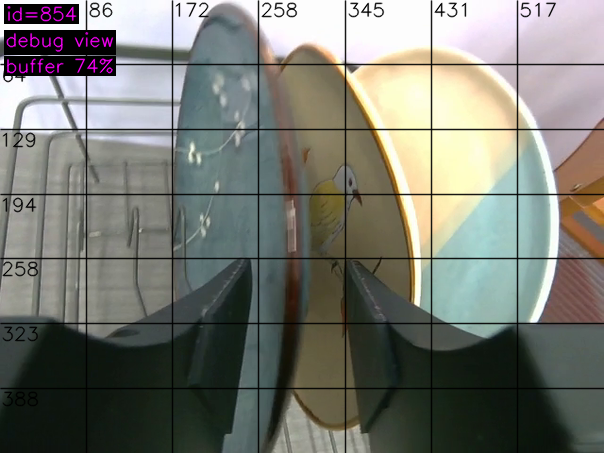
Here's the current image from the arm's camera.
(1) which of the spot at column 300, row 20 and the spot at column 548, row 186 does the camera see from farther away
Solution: spot at column 300, row 20
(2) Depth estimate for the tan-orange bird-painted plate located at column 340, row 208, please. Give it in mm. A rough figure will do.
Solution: 173
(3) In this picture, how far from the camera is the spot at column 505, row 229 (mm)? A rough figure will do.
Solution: 160
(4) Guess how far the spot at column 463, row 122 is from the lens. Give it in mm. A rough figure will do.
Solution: 178
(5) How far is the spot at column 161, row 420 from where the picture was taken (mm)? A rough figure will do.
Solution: 65
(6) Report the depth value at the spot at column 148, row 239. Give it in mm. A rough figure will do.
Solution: 290
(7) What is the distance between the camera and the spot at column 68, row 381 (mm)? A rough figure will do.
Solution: 41
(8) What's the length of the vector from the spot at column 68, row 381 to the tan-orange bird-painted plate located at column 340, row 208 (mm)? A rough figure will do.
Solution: 142
